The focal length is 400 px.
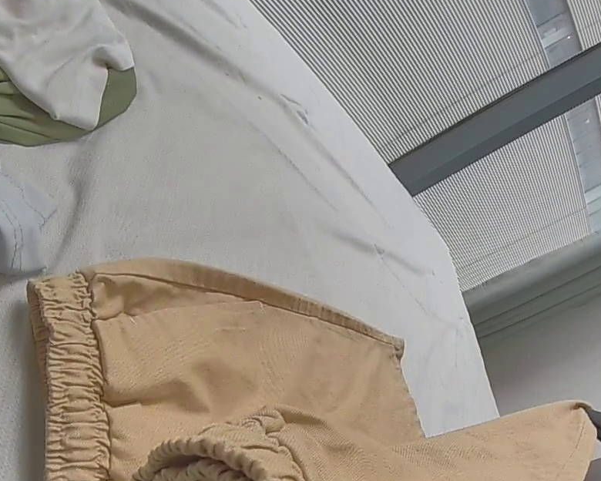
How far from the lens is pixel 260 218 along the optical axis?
41.8 cm

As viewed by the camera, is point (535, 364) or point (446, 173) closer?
point (446, 173)

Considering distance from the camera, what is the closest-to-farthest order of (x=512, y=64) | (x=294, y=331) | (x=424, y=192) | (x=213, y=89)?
1. (x=294, y=331)
2. (x=213, y=89)
3. (x=512, y=64)
4. (x=424, y=192)

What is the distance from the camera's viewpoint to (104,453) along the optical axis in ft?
0.481

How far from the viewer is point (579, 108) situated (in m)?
1.276

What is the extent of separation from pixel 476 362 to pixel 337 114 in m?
0.800

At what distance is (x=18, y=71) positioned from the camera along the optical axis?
0.719 ft

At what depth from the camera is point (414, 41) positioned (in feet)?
3.997

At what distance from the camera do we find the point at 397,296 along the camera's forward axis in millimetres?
684

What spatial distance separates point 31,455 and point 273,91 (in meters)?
0.621

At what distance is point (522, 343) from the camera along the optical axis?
1885 millimetres

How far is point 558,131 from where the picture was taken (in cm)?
134.1

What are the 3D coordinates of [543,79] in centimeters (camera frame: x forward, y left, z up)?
(128.9, -86.0, 59.8)

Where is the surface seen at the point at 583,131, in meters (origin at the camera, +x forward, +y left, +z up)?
(1.338, -1.061, 0.443)

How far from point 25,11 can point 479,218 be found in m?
1.653

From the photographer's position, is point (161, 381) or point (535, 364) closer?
point (161, 381)

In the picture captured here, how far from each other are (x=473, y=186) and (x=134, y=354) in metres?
1.531

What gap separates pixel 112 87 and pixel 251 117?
9.75 inches

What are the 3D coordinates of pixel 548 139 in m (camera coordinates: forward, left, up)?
(1.363, -0.917, 0.397)

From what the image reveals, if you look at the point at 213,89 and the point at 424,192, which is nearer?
the point at 213,89

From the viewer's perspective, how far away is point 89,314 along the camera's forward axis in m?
0.185

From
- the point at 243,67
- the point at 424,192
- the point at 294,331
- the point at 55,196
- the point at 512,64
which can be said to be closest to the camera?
the point at 55,196

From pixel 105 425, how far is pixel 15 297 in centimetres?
8.3
